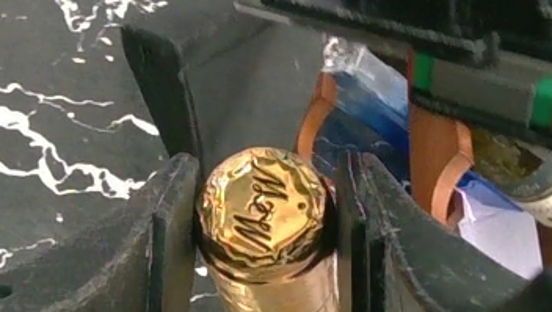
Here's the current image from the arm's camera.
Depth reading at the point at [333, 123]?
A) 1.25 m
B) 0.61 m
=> B)
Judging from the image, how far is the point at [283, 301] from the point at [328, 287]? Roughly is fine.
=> 0.01 m
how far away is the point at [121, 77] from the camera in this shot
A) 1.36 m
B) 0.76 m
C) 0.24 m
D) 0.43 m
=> D)
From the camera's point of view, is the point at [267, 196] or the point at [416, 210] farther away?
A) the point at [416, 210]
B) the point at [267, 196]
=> B)
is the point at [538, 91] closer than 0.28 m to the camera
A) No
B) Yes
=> B)
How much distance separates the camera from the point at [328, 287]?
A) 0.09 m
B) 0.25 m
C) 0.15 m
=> C)
